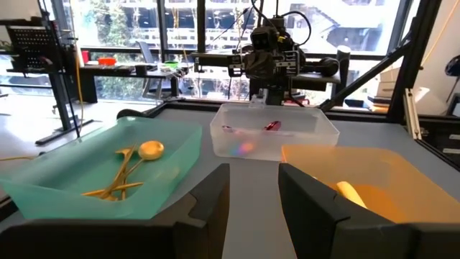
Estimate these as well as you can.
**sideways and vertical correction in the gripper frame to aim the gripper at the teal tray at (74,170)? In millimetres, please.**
left 277, then down 138

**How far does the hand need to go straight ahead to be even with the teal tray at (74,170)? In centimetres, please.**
24.5

